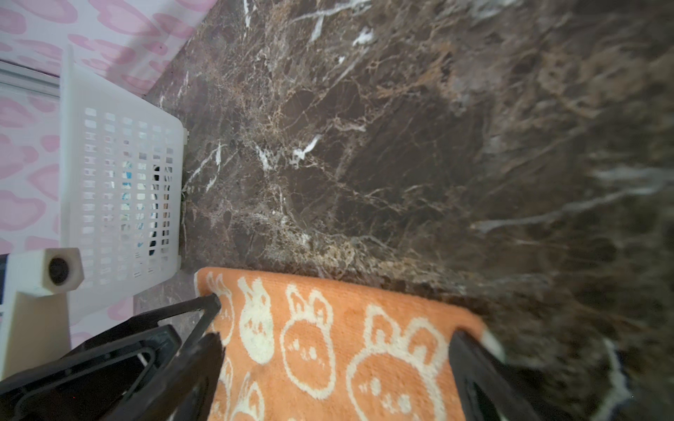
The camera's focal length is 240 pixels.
[request] How much more must the gripper move forward for its fingers to be level with the white basket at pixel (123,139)? Reply in plain English.
[reply] Counting only the direction the gripper points, the white basket is ahead of the jaw tips by 0.187 meters.
[request] how far till the fingertips are even with the orange towel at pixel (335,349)
Reply in plain English.
[reply] Only counting the approach direction, the orange towel is forward of the fingertip plane by 0.027 meters.
[request] State the lateral offset of the white basket with respect to the gripper tips. Reply in plain English.
[reply] The horizontal offset in the image from the tool tip to the white basket is 0.214 meters to the left.
[request] which direction should the robot hand go, and how much, to face the orange towel straight on
Reply in plain English.
[reply] Relative to where the gripper currently aims, the orange towel lies 0.002 meters to the right and 0.041 meters down.
